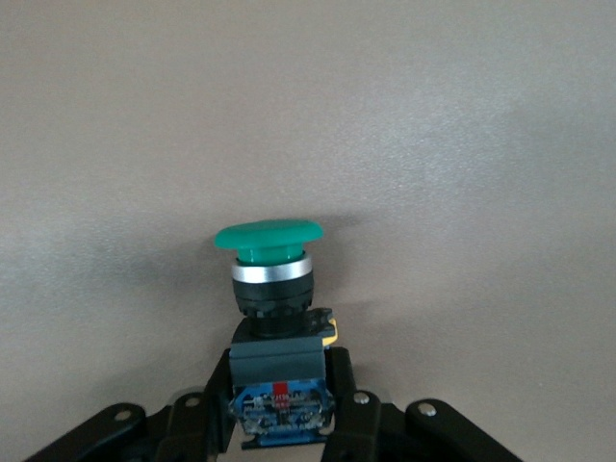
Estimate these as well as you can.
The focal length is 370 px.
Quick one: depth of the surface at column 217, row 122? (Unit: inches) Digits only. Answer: 5.9
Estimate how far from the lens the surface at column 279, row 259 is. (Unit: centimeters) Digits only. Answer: 12.5
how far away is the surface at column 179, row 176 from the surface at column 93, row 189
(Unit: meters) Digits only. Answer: 0.036
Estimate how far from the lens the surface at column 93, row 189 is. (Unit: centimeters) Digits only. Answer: 15.2
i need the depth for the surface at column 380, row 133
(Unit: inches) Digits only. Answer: 6.0
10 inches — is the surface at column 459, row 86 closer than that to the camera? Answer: Yes
